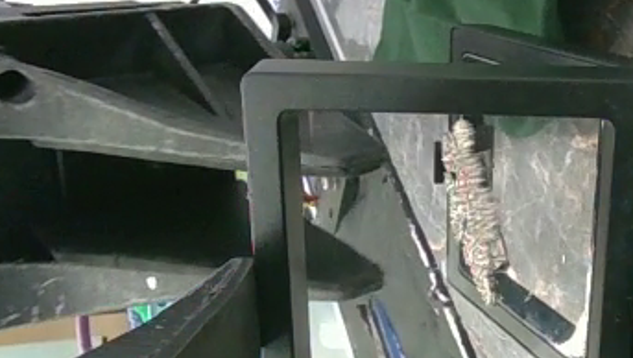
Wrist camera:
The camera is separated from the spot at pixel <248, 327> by 13.0 cm.
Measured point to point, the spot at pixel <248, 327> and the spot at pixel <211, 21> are 11.8 cm apart.
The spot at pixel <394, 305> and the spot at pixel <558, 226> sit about 16.0 cm from each other.
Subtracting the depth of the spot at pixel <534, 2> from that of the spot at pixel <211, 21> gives 3.2 cm.
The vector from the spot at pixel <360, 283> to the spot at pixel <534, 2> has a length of 8.1 cm.
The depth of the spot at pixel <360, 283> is 18.8 cm.
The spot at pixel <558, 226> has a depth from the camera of 23.8 cm.
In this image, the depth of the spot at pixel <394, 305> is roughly 38.6 cm.
